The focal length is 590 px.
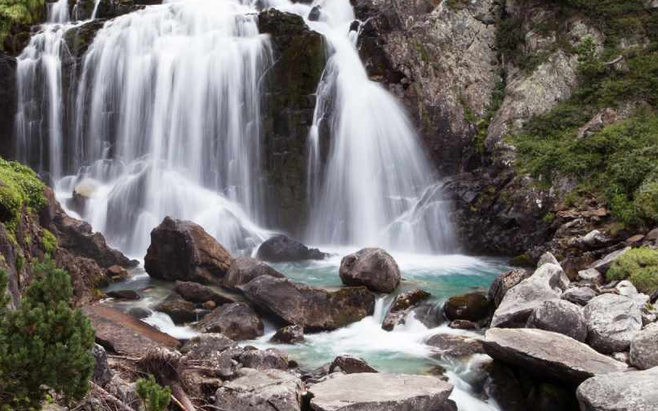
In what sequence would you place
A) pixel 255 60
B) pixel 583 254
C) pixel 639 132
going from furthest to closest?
pixel 255 60 → pixel 639 132 → pixel 583 254

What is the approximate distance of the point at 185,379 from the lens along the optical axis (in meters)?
7.88

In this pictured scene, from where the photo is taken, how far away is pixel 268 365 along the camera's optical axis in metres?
10.3

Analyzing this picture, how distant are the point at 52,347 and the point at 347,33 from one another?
23.6 metres

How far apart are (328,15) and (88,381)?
2504cm

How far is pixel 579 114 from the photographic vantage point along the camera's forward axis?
21.9 meters

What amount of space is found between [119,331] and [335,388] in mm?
4207

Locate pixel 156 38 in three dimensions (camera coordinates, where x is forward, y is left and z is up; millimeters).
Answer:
(24113, 7241, 7028)

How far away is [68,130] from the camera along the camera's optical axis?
22.5 meters

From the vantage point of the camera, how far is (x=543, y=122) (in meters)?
22.2

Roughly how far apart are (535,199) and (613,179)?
2441 mm

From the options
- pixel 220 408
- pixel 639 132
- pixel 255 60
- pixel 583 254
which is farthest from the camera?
pixel 255 60

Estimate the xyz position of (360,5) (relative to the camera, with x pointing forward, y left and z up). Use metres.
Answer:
(26.91, -1.44, 9.22)

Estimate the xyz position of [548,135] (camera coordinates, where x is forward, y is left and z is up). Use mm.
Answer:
(21772, -7938, 2542)

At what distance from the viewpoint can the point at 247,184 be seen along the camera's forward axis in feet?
74.8

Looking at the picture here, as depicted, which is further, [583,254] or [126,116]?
[126,116]

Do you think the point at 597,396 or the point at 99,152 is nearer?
the point at 597,396

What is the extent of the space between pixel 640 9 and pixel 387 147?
1172 cm

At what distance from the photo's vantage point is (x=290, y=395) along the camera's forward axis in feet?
28.2

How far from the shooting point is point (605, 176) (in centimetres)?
1854

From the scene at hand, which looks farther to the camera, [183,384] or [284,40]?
[284,40]

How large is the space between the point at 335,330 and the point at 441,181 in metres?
11.5

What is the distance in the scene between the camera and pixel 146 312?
13630 mm
